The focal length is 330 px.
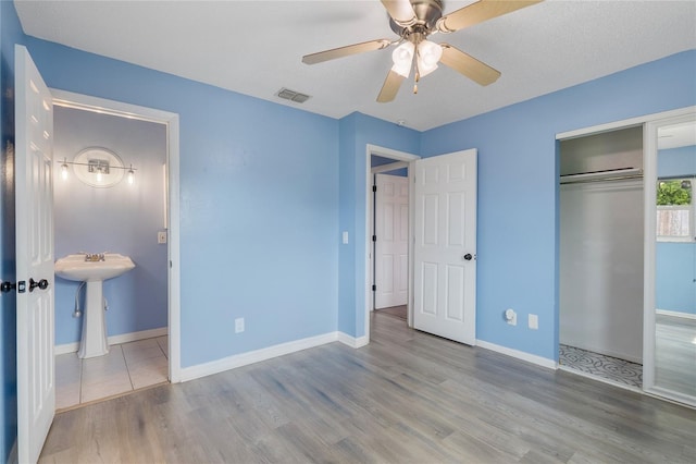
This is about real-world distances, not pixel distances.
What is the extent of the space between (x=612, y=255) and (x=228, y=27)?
3761mm

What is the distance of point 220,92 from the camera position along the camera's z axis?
2854 mm

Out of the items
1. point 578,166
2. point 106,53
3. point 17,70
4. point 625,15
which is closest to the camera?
point 17,70

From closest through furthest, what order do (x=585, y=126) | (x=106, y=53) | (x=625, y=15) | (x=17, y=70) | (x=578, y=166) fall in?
(x=17, y=70)
(x=625, y=15)
(x=106, y=53)
(x=585, y=126)
(x=578, y=166)

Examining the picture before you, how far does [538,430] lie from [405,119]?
303 centimetres

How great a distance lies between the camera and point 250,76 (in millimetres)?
2648

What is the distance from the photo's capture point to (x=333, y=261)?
12.0ft

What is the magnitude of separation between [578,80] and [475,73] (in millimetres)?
1423

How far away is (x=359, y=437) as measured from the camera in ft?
6.44

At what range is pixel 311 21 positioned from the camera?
1.92 metres

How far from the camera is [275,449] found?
73.1 inches

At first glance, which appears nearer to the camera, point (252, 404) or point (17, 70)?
point (17, 70)

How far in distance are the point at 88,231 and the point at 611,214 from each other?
17.3 ft

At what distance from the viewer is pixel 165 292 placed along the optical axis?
152 inches

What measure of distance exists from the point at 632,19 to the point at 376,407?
9.48 ft

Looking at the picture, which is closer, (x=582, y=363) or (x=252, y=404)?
(x=252, y=404)

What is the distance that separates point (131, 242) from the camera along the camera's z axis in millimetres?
3662

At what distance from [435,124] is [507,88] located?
106cm

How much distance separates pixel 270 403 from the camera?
2.34 m

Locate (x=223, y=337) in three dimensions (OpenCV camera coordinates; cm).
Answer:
(-110, 93, 289)

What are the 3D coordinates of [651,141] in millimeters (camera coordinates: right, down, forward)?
(2275, -680, 2447)

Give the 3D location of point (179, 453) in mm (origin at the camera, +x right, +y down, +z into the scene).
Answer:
(-932, 1227, 1813)

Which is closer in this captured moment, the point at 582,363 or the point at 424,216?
the point at 582,363
